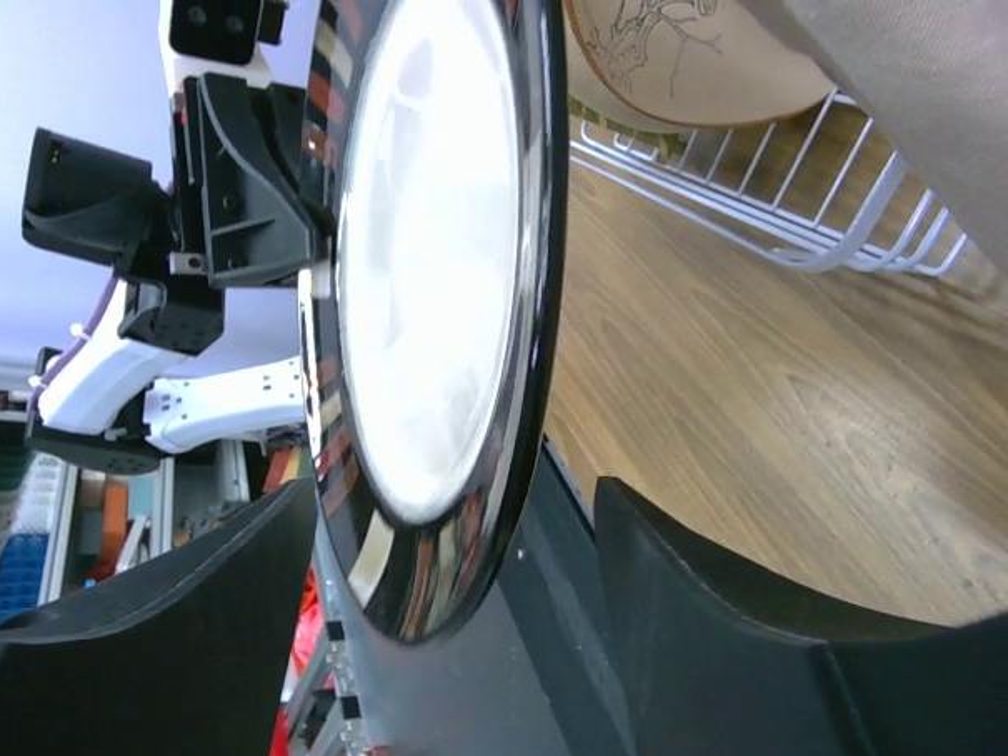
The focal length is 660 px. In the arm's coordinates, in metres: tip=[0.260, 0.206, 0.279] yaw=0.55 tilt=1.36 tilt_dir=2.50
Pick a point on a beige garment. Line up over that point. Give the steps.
Beige garment: pixel (920, 62)
Going straight down, the gripper lands at: (994, 526)
Offset right in the picture: about 0.094 m (measured parallel to the ground, though from here the point appears left of the landing spot)
Offset up in the picture: about 0.058 m
Picture right, in the arm's axes = (cos(yaw), sin(yaw)) = (cos(0.55), sin(0.55)) = (0.853, 0.523)
Picture up, in the arm's axes = (-sin(yaw), cos(yaw)) = (-0.523, 0.853)
Move = offset right * picture right + offset up * picture up = 0.094 * (0.853, 0.523) + 0.058 * (-0.523, 0.853) = (0.050, 0.099) m
New position = tip + move = (0.260, 0.206) + (0.050, 0.099) = (0.310, 0.305) m
Length of the move = sqrt(0.050^2 + 0.099^2) = 0.111 m
Lined up to begin with (within 0.02 m)? 0.111 >= 0.02, so no
